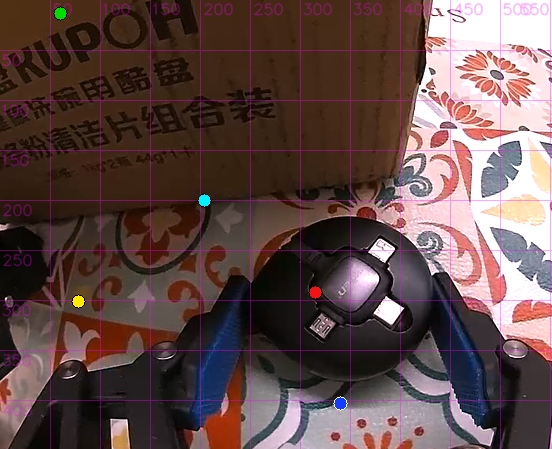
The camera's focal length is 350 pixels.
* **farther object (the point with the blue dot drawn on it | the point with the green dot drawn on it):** the point with the blue dot drawn on it
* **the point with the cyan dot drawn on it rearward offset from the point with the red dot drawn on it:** 0.055 m
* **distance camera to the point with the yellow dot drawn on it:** 0.139 m
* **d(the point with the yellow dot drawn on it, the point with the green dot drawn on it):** 0.118 m
